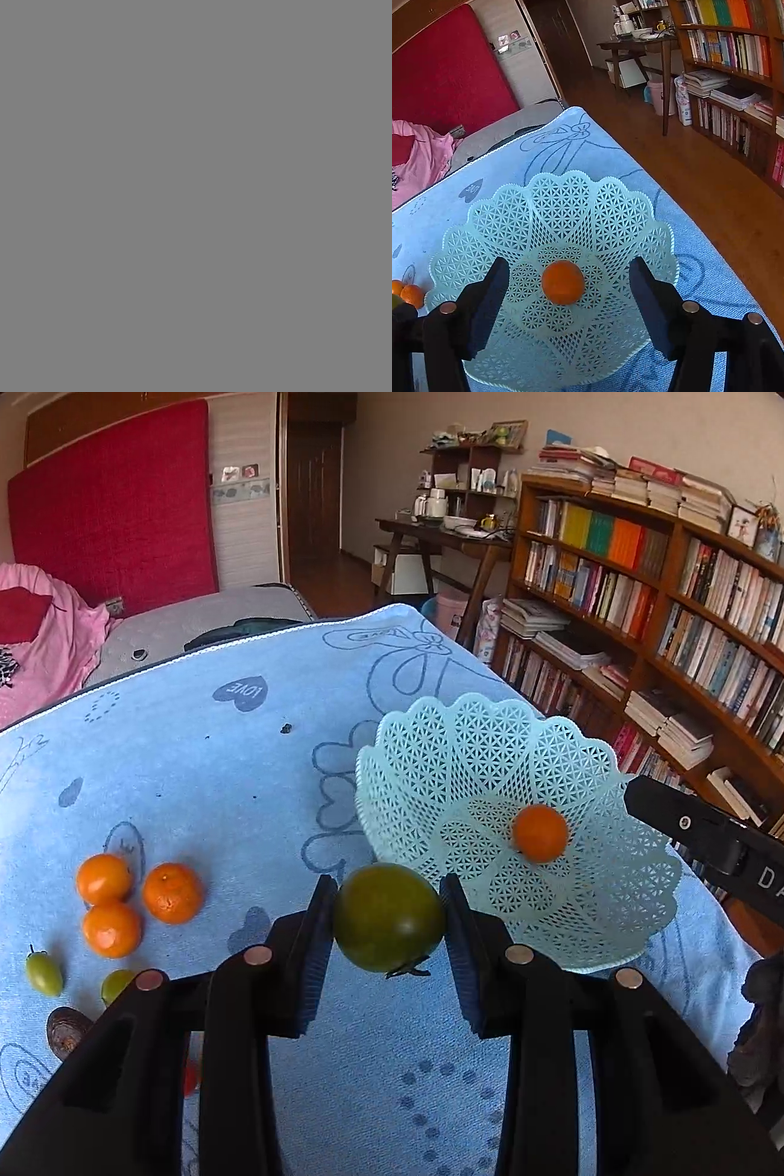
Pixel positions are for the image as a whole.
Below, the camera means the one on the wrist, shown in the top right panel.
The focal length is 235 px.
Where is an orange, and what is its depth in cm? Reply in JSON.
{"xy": [563, 281], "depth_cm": 19.1}
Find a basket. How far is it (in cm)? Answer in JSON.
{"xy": [501, 227], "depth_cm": 26.6}
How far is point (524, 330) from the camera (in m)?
0.191
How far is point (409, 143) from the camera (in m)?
1.624
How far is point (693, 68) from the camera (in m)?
1.277
